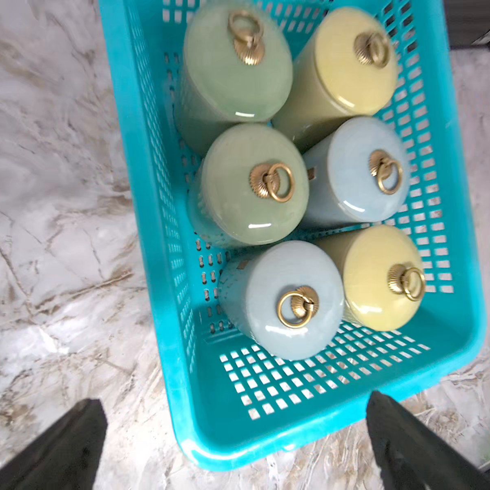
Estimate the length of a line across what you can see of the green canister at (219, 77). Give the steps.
Actual size ≈ 7.6 cm
Edges: (180, 71), (290, 88)
Size in pixels = √((290 - 180)² + (88 - 71)²) = 111 px
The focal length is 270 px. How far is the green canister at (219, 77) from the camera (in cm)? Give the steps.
Distance from the camera = focal length · actual size / size in pixels = 270 · 7.6 / 111 = 18.5 cm
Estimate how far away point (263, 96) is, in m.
0.187
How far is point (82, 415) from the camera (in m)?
0.083
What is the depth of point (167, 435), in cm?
25.1
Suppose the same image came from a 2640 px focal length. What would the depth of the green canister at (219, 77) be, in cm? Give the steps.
Distance from the camera = focal length · actual size / size in pixels = 2640 · 7.6 / 111 = 180.8 cm
